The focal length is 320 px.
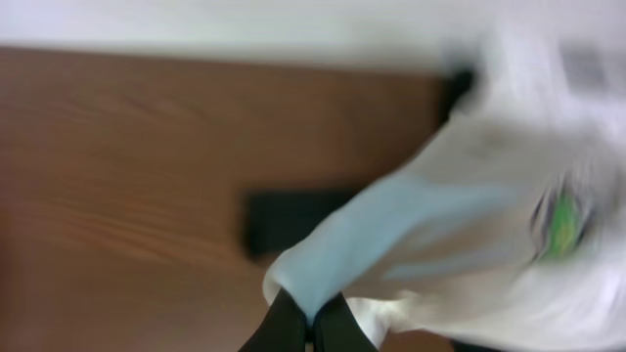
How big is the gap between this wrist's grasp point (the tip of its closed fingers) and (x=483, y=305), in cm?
28.9

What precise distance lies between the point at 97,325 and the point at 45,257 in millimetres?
125

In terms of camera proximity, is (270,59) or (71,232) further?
(270,59)

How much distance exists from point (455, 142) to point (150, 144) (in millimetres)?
437

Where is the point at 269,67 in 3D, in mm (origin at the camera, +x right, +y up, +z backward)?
(-68, 178, -529)

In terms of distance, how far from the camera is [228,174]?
1.477ft

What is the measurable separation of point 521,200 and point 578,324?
4.94 inches

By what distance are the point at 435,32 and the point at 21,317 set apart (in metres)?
0.664

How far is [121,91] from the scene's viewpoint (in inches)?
20.79

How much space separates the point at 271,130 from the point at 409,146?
20.2 centimetres

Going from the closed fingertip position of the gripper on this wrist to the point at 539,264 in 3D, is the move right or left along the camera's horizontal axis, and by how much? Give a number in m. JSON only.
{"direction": "right", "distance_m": 0.234}

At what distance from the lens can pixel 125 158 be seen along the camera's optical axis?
0.472 metres

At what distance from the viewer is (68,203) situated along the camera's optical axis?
0.446 m

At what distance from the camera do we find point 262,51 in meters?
0.534

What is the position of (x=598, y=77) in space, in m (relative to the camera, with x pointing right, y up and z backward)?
(0.397, 0.133, -0.433)

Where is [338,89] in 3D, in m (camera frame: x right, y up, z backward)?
(0.046, 0.134, -0.502)

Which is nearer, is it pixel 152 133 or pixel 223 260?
pixel 223 260

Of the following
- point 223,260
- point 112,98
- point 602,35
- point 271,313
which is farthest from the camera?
point 112,98

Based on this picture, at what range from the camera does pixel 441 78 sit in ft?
1.632

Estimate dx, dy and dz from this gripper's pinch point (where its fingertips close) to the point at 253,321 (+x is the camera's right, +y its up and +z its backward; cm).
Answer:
(-6.5, -13.6, -27.3)

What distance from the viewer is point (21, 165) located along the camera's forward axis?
0.479 m

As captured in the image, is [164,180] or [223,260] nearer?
[223,260]

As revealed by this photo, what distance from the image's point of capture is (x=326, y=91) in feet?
1.647

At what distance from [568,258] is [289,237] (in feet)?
0.997

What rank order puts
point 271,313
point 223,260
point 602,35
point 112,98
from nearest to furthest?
point 271,313 → point 223,260 → point 602,35 → point 112,98

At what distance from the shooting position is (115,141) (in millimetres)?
487

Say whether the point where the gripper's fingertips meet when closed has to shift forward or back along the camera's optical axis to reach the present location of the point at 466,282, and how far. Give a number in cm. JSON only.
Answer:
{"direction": "forward", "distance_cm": 21.9}
